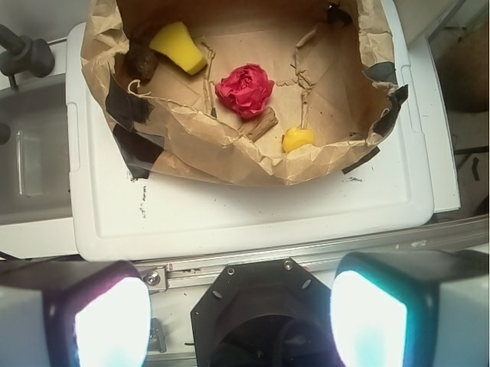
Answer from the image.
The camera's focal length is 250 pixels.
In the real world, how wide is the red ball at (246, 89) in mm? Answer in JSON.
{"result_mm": 53}
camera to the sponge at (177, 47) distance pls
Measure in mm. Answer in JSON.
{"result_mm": 263}
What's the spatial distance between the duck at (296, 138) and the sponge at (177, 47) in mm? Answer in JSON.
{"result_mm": 160}
